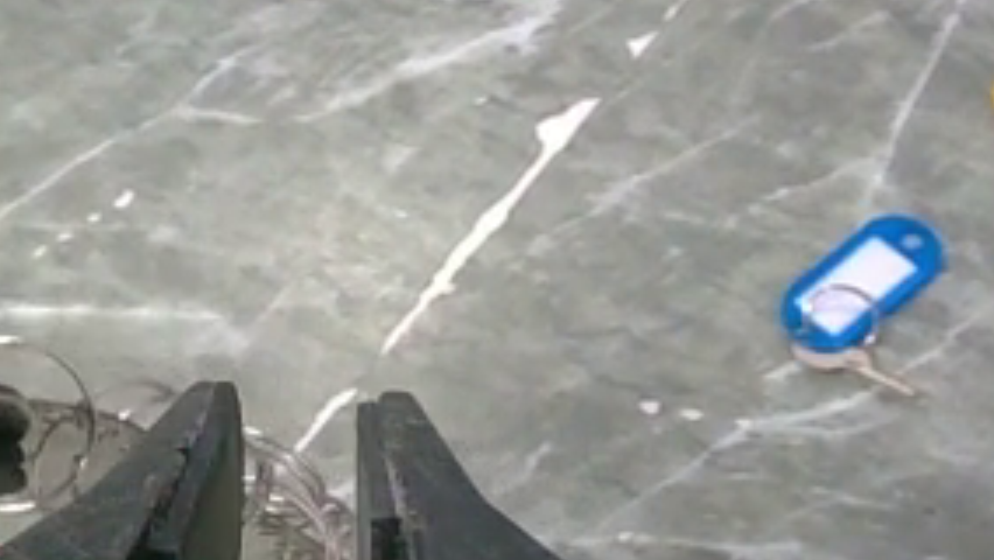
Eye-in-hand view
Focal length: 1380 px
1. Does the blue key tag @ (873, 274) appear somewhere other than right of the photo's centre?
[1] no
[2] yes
1
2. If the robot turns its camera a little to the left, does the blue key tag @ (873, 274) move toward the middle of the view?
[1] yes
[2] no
2
